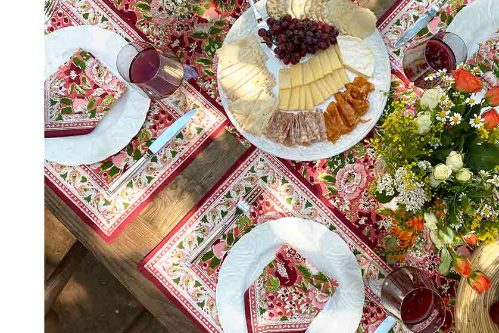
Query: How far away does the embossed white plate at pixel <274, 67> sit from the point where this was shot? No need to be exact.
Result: The embossed white plate at pixel <274, 67> lies at roughly 144 cm from the camera.
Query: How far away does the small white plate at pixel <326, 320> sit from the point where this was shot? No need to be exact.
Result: The small white plate at pixel <326, 320> lies at roughly 139 cm from the camera.
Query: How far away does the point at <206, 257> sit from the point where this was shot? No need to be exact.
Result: The point at <206, 257> lies at roughly 145 cm from the camera.
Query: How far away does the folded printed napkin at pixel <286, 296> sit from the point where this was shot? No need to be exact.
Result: The folded printed napkin at pixel <286, 296> lies at roughly 142 cm from the camera.
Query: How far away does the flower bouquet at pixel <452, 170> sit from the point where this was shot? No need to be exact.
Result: The flower bouquet at pixel <452, 170> lies at roughly 117 cm from the camera.
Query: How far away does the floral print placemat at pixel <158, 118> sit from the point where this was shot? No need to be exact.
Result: The floral print placemat at pixel <158, 118> lies at roughly 147 cm from the camera.
